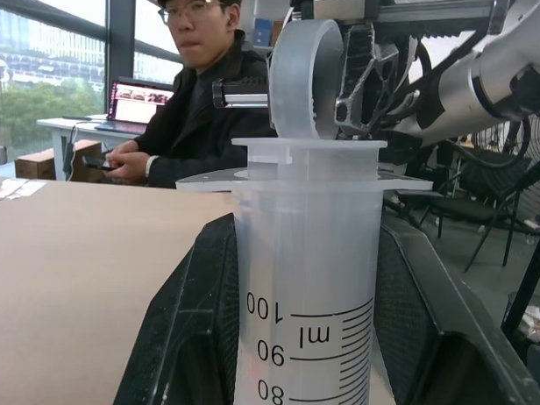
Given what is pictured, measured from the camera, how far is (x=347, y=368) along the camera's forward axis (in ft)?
0.274

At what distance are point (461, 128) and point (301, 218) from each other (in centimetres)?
28.1

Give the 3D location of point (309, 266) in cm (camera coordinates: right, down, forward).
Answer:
(0.9, 1.5, 7.8)

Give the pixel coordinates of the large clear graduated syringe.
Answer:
[305, 281]

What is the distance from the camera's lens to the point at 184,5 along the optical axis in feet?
2.786

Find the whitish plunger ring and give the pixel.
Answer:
[305, 83]

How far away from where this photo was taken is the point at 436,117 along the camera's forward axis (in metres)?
0.298

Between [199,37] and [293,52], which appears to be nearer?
[293,52]

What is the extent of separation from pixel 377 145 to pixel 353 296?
0.035 metres

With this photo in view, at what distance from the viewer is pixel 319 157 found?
2.96 inches

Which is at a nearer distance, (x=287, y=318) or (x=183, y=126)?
(x=287, y=318)

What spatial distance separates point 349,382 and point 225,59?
0.945 m

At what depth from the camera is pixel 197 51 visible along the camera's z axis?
2.935ft

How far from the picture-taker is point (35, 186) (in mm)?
520

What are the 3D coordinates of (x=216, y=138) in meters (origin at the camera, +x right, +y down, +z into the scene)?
(-0.139, -0.169, 0.904)

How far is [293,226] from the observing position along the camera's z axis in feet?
0.254

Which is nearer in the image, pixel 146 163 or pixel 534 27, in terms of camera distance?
pixel 534 27

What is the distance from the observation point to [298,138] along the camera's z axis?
0.078 metres
